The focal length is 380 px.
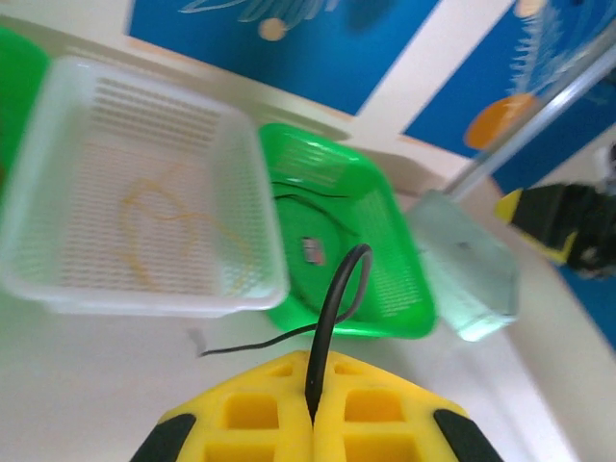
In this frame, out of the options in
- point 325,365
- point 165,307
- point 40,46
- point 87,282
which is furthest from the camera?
point 40,46

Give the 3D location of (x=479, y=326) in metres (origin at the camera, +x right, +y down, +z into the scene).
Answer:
(0.303, 0.171, 0.667)

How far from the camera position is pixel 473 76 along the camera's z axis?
2.390ft

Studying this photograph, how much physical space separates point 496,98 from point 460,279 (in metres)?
0.410

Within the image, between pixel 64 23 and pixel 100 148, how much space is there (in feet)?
0.537

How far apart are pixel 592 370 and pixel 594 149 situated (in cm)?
43.1

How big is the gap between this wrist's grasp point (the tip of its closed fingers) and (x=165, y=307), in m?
0.279

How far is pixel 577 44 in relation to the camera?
0.727 metres

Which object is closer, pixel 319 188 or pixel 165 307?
pixel 165 307

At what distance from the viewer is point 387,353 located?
1.898 ft

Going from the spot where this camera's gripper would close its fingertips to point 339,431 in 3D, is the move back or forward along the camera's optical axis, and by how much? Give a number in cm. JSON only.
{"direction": "back", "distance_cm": 3.4}

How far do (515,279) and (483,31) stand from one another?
0.467 meters

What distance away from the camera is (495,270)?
73.0 centimetres

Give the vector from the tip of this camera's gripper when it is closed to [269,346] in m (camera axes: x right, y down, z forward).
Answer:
(-0.052, 0.114, 0.391)

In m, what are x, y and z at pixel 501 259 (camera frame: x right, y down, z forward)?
(0.395, 0.059, 0.770)

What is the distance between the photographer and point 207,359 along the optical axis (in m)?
0.434

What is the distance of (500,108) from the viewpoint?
0.818 meters

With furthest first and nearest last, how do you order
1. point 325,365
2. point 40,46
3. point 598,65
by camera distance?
point 598,65
point 40,46
point 325,365

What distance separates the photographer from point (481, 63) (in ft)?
2.325

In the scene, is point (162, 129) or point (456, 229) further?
point (456, 229)

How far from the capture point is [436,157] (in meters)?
0.903

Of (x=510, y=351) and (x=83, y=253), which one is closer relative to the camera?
(x=83, y=253)

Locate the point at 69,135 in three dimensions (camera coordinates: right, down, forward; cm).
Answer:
(-30.6, -12.2, 48.1)

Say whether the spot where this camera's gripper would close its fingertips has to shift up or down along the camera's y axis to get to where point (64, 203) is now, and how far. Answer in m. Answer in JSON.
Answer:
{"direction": "up", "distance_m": 0.067}

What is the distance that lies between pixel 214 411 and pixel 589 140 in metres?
0.937

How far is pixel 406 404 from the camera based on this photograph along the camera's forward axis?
6.7cm

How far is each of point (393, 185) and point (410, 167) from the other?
6.3 cm
